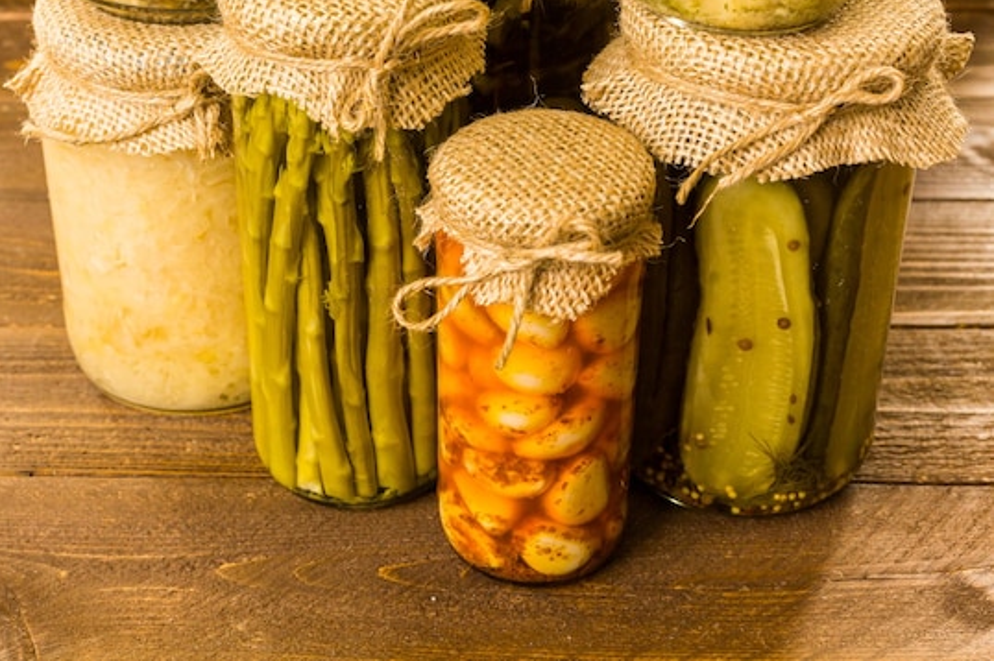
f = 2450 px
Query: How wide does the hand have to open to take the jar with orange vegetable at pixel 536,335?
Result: 7.3 centimeters
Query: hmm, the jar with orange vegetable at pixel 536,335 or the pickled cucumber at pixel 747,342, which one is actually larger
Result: The jar with orange vegetable
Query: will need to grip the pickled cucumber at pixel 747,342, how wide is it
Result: 3.8 centimeters
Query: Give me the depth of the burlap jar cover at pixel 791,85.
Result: 73.1 centimeters
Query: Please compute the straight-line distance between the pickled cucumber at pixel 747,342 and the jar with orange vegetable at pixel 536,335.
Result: 7.9 centimeters
